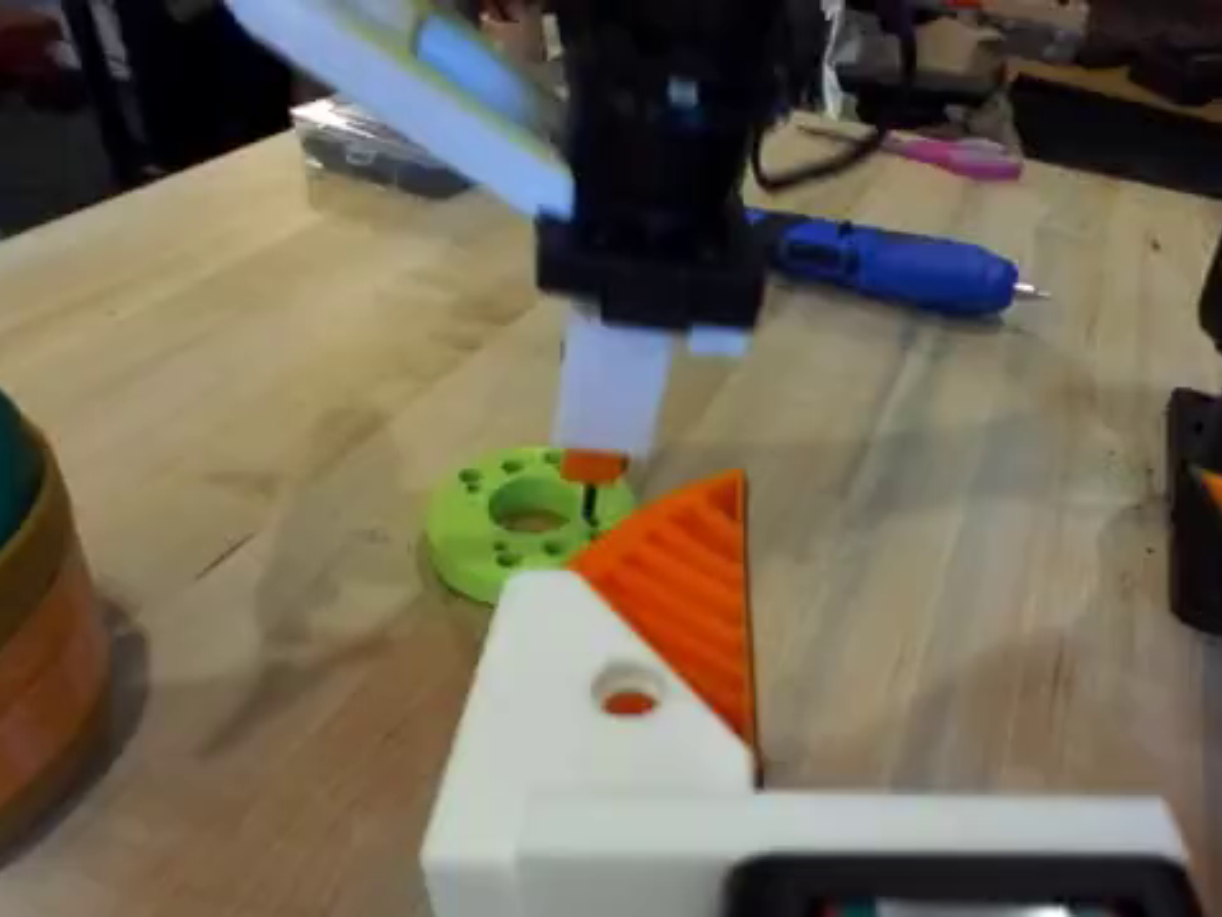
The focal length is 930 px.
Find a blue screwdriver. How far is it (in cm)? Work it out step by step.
Location: (925, 271)
Edges: (889, 298), (900, 232)
Size in the image = sqrt((900 - 889)^2 + (298 - 232)^2) = 67 px
Real size ≈ 4.2 cm
Depth = focal length * real size / size in the image = 930 * 4.2 / 67 = 58.3 cm
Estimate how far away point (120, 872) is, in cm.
27.6
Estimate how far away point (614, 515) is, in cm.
39.5
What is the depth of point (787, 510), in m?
0.44
